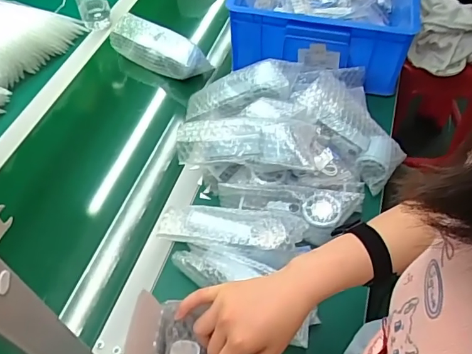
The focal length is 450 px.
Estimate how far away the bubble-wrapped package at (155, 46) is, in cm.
94.1
